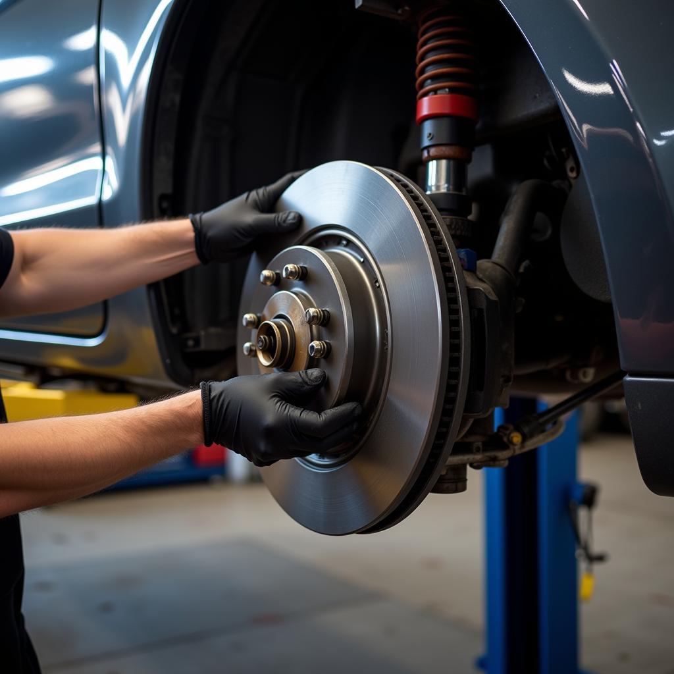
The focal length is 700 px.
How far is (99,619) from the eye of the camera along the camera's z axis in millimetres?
2078

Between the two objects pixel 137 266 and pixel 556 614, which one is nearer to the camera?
pixel 137 266

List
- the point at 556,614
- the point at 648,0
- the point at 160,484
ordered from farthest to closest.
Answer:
the point at 160,484, the point at 556,614, the point at 648,0

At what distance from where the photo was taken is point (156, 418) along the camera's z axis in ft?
2.37

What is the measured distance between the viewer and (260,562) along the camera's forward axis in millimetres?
2660

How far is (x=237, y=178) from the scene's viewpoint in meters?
1.08

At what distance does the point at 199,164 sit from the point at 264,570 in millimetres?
1900

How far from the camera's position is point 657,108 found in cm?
50

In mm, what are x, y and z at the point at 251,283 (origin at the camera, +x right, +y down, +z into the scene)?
(-108, -68, 893)

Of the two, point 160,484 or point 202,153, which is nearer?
point 202,153

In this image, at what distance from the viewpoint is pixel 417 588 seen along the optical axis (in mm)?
2373

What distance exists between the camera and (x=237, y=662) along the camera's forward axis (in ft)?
5.87

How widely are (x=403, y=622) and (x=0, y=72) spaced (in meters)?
1.72

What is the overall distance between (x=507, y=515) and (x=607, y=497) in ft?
7.89

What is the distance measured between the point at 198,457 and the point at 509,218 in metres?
3.45

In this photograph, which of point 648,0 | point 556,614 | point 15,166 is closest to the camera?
point 648,0

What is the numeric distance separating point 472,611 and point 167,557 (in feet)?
3.94

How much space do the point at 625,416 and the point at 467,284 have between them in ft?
17.6

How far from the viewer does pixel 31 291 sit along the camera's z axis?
1.06 metres

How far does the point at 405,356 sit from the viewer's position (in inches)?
26.3

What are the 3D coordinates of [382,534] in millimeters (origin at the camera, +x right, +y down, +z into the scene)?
(200, 872, 3104)

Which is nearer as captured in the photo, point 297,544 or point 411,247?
point 411,247

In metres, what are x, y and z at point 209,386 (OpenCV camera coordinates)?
(-0.14, 0.05, 0.75)
